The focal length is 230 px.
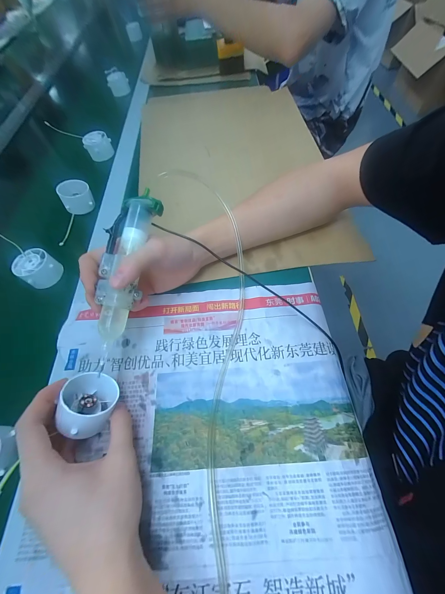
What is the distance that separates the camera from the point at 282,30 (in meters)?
0.436

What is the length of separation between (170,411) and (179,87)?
2.617ft

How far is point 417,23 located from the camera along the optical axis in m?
1.560

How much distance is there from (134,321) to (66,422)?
0.417 feet

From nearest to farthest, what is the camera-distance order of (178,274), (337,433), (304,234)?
(337,433)
(178,274)
(304,234)

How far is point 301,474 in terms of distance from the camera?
0.219 meters

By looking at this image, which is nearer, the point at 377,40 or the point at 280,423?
the point at 280,423

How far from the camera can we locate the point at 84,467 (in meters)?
0.184

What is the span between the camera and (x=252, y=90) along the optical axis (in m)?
0.593

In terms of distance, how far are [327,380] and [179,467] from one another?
0.582 ft

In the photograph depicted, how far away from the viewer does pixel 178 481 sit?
0.221 meters

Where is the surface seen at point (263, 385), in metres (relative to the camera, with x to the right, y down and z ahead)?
(0.045, 0.099, 0.259)

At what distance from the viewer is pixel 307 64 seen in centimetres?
65.7

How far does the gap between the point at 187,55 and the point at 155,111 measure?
26.7 cm

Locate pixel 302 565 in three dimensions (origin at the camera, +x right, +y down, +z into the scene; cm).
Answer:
(6.6, 22.2, 19.1)

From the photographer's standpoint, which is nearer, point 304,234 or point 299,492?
point 299,492

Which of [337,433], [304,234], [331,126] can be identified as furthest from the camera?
[331,126]

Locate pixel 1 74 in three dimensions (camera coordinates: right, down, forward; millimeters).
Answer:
(-858, -860, 897)

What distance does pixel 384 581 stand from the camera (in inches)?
7.29

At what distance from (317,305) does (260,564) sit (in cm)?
25.6

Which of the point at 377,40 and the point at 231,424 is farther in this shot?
the point at 377,40

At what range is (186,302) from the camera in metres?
0.317

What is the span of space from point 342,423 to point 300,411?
4.2cm
